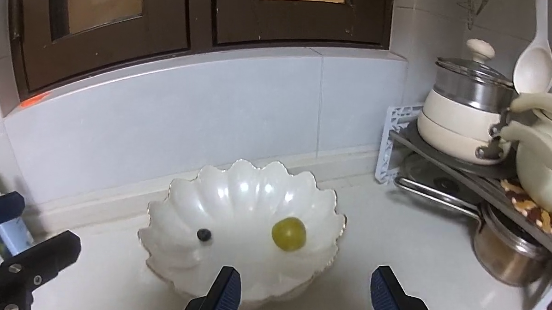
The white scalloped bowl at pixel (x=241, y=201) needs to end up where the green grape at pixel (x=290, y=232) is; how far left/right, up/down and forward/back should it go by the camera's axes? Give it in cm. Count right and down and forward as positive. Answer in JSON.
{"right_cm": 8.9, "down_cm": 4.0, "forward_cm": -9.4}
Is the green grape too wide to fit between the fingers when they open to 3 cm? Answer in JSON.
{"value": true}
